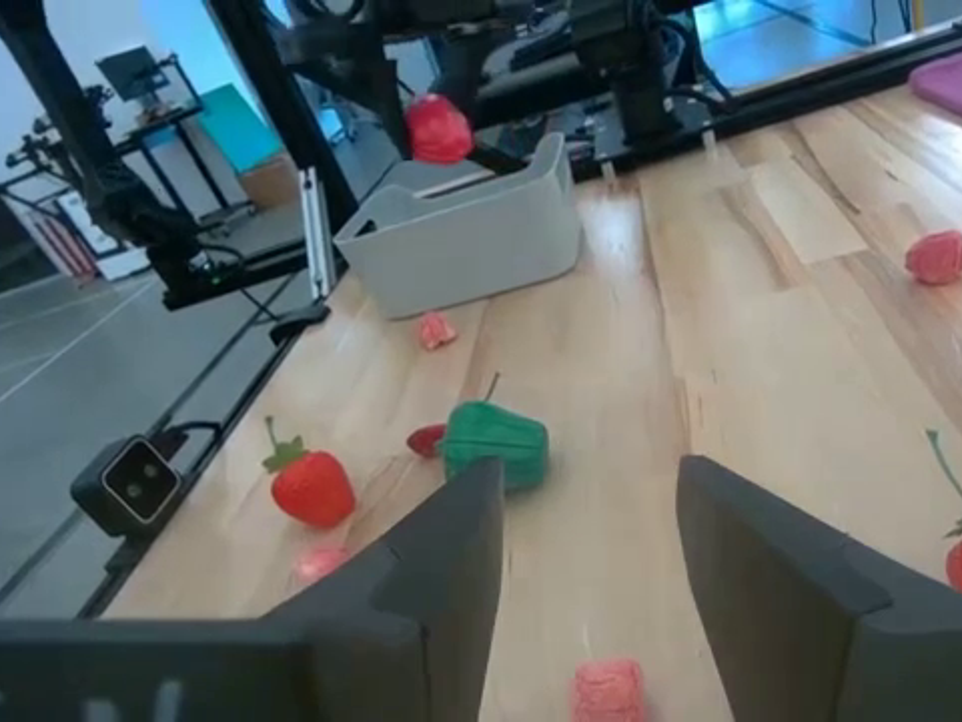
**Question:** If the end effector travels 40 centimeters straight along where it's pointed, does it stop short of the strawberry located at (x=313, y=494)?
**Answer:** No.

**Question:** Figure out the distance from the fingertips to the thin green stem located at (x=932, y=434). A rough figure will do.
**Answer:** Looks like 22 centimeters.

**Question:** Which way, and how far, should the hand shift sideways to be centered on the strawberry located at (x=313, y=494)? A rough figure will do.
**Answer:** 13 centimeters left, roughly.

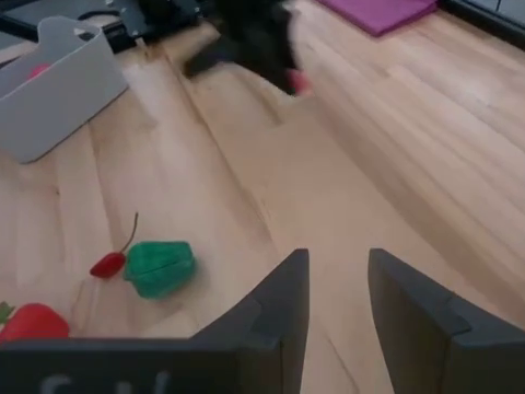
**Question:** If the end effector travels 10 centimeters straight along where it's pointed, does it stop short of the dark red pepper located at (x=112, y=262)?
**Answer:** Yes.

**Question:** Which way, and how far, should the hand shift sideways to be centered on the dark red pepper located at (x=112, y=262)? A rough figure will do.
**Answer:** 19 centimeters left, roughly.

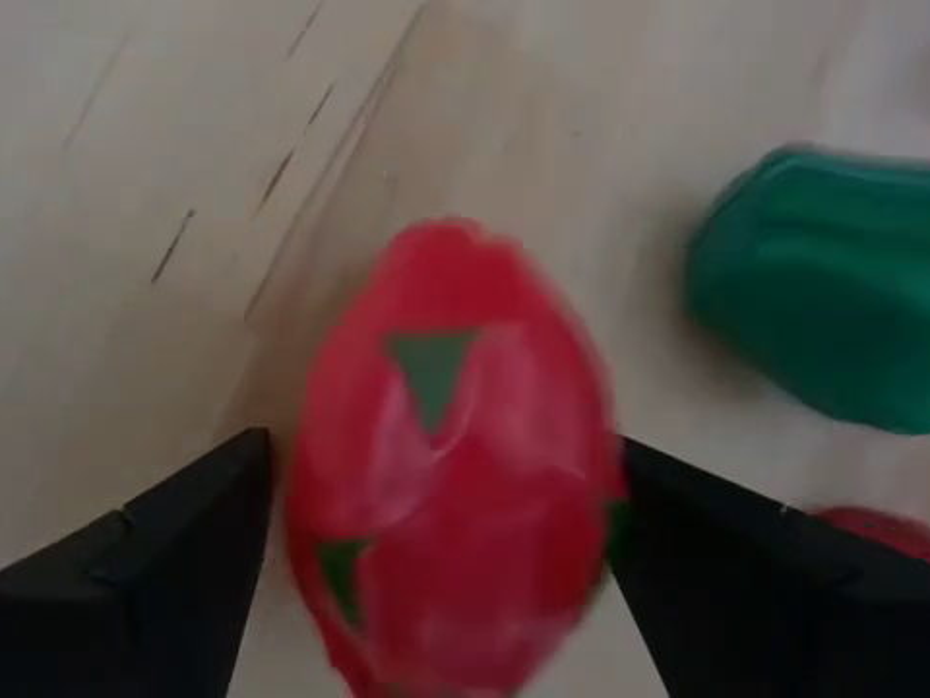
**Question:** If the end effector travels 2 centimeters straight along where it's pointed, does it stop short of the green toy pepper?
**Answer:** No.

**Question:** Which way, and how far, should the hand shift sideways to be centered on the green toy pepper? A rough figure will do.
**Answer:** 7 centimeters right, roughly.

